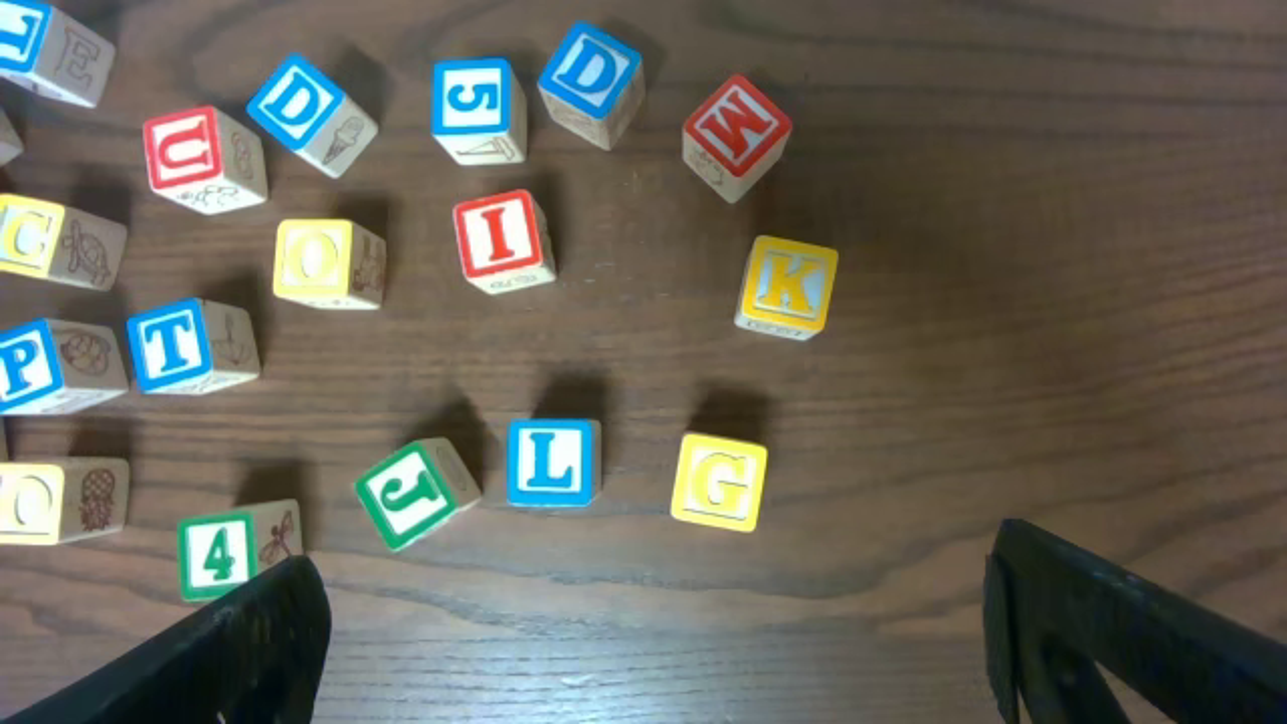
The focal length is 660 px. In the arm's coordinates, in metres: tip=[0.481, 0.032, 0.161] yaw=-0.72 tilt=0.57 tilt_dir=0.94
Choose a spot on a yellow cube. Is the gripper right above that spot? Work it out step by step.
Yellow cube: pixel (720, 463)
Going straight down, the gripper lands at: (663, 506)
Error right in the picture ≈ 0.021 m
Error up in the picture ≈ 0.017 m
Picture right, in the arm's axes = (cos(yaw), sin(yaw)) = (cos(-0.72), sin(-0.72)) = (0.752, -0.659)
Picture up, in the arm's axes = (-sin(yaw), cos(yaw)) = (0.659, 0.752)
Move = error right × picture right + error up × picture up = 0.021 × (0.752, -0.659) + 0.017 × (0.659, 0.752) = (0.027, -0.001) m
Goal = tip + move = (0.481, 0.032) + (0.027, -0.001) = (0.508, 0.031) m
Length of the move = √(0.027² + (-0.001)²) = 0.027 m
Lined up (within 0.02 m)? 0.027 ≥ 0.02, so no
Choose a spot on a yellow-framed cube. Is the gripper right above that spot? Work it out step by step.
Yellow-framed cube: pixel (328, 268)
Going straight down, the gripper lands at: (663, 506)
Error right in the picture ≈ -0.125 m
Error up in the picture ≈ 0.088 m
Picture right, in the arm's axes = (cos(yaw), sin(yaw)) = (cos(-0.72), sin(-0.72)) = (0.752, -0.659)
Picture up, in the arm's axes = (-sin(yaw), cos(yaw)) = (0.659, 0.752)
Move = error right × picture right + error up × picture up = -0.125 × (0.752, -0.659) + 0.088 × (0.659, 0.752) = (-0.036, 0.149) m
Goal = tip + move = (0.481, 0.032) + (-0.036, 0.149) = (0.445, 0.181) m
Length of the move = √((-0.036)² + 0.149²) = 0.153 m
Lined up (within 0.02 m)? 0.153 ≥ 0.02, so no
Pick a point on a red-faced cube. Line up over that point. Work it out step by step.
Red-faced cube: pixel (503, 238)
Going straight down, the gripper lands at: (663, 506)
Error right in the picture ≈ -0.059 m
Error up in the picture ≈ 0.099 m
Picture right, in the arm's axes = (cos(yaw), sin(yaw)) = (cos(-0.72), sin(-0.72)) = (0.752, -0.659)
Picture up, in the arm's axes = (-sin(yaw), cos(yaw)) = (0.659, 0.752)
Move = error right × picture right + error up × picture up = -0.059 × (0.752, -0.659) + 0.099 × (0.659, 0.752) = (0.021, 0.113) m
Goal = tip + move = (0.481, 0.032) + (0.021, 0.113) = (0.502, 0.145) m
Length of the move = √(0.021² + 0.113²) = 0.115 m
Lined up already (within 0.02 m)? 0.115 ≥ 0.02, so no
